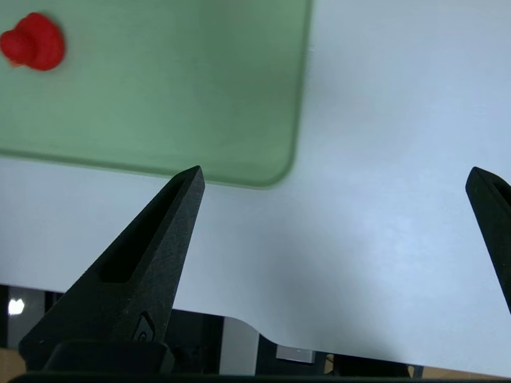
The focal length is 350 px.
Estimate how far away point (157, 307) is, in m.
0.081
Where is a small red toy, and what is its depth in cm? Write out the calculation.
Location: (32, 43)
Opposite edges: (10, 63), (58, 28)
Apparent size = √((58 - 10)² + (63 - 28)²) = 59 px
True size ≈ 5.1 cm
Depth = focal length · true size / apparent size = 350 · 5.1 / 59 = 30.3 cm
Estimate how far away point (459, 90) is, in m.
0.323
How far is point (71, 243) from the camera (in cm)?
36.5
